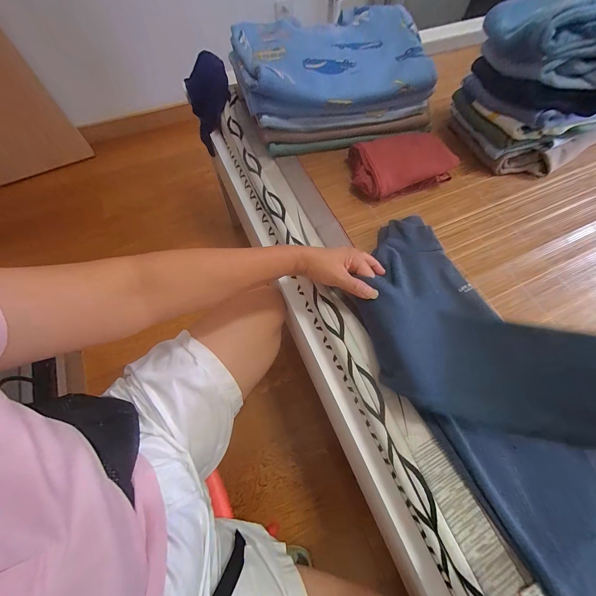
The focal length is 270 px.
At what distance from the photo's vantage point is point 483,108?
0.514m

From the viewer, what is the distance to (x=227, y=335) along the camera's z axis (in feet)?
1.469

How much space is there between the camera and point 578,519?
303 mm

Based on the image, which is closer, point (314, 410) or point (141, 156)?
point (314, 410)

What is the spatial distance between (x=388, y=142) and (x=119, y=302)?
0.530 meters

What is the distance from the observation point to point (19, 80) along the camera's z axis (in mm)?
848

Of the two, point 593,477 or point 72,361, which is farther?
point 72,361

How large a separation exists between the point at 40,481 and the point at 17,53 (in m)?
1.251

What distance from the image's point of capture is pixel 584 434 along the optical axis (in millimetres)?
264

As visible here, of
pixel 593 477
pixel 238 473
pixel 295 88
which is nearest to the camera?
pixel 593 477

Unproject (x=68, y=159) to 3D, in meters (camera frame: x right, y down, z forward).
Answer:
(-0.894, -0.537, 1.029)

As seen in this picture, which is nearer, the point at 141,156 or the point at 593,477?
the point at 593,477

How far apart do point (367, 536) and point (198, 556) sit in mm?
480

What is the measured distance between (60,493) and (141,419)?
0.202 m

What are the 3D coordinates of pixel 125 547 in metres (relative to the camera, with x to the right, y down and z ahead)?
(-0.151, 0.217, 0.230)

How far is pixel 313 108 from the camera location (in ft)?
1.602

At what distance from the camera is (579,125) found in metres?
0.484

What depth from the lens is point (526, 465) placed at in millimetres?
324

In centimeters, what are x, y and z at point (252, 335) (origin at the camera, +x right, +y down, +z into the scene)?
(-8.0, 6.5, 46.0)

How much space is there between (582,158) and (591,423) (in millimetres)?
598

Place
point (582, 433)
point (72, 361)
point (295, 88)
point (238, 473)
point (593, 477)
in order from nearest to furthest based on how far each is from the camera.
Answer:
1. point (582, 433)
2. point (593, 477)
3. point (295, 88)
4. point (238, 473)
5. point (72, 361)

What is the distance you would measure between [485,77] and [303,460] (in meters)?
0.934

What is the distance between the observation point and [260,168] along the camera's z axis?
52.4 cm
